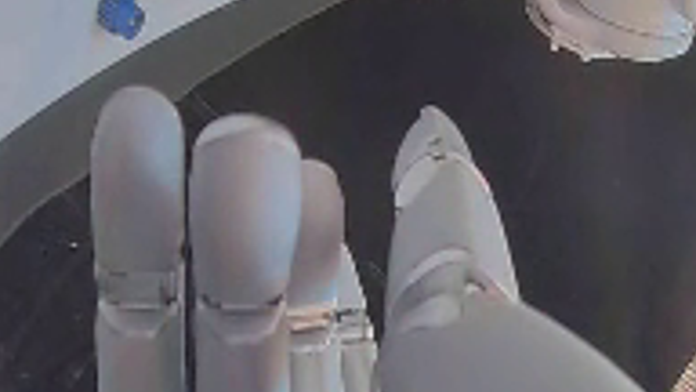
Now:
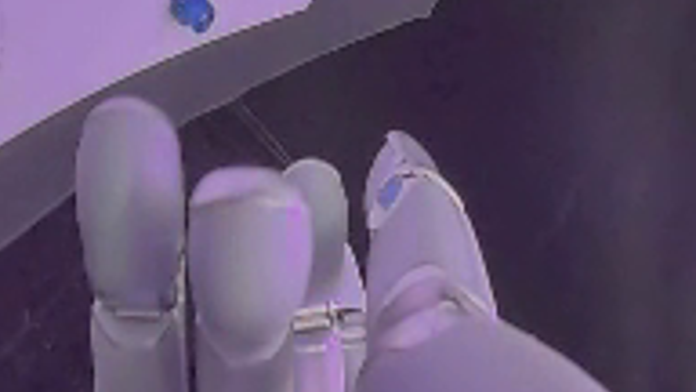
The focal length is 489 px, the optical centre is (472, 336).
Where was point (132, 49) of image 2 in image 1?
[62, 68]
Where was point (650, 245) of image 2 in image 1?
[624, 190]
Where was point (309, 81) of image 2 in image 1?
[266, 66]
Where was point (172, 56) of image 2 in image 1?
[105, 67]
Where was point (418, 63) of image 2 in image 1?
[375, 34]
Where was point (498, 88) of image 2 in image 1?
[458, 50]
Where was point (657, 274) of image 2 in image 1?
[634, 219]
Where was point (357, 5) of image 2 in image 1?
out of view
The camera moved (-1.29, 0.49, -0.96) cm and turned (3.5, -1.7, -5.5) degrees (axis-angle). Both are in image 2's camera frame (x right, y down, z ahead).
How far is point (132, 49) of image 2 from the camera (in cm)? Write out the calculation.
Same point in image 1: (62, 68)
Lens distortion: too large to triangulate
Estimated depth ≈ 21.4 cm
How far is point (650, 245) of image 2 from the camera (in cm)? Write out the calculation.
Same point in image 1: (624, 190)
Lens distortion: too large to triangulate
Estimated depth ≈ 111.5 cm
